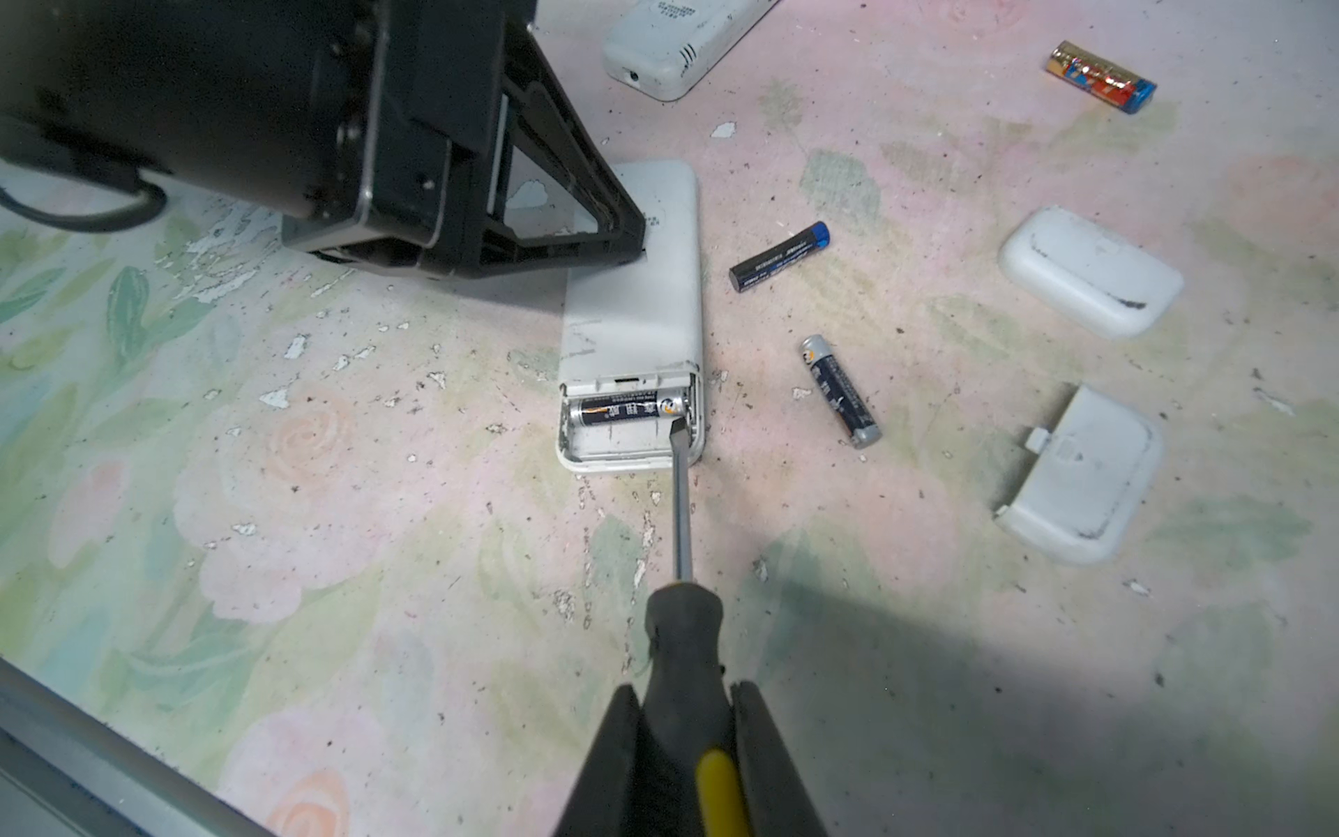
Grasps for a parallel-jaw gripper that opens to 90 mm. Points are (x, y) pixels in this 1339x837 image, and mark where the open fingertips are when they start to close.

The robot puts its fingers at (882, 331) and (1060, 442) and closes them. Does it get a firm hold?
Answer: No

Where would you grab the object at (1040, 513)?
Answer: [[988, 427], [1165, 530]]

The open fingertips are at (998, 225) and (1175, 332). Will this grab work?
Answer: Yes

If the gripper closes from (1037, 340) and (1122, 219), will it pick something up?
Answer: Yes

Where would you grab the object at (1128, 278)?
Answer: [[1038, 324], [1121, 229]]

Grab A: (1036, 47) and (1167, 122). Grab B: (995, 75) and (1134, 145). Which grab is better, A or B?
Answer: A

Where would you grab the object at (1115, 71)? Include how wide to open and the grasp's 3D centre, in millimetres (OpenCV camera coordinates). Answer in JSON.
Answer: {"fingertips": [[1064, 116], [1135, 60]], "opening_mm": 45, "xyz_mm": [183, -144, 207]}

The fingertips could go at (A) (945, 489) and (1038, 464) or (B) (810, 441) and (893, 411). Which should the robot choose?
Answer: B

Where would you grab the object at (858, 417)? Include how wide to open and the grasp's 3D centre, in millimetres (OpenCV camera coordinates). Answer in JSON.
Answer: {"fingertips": [[796, 414], [874, 378]], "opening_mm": 31, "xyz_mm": [56, -14, 172]}

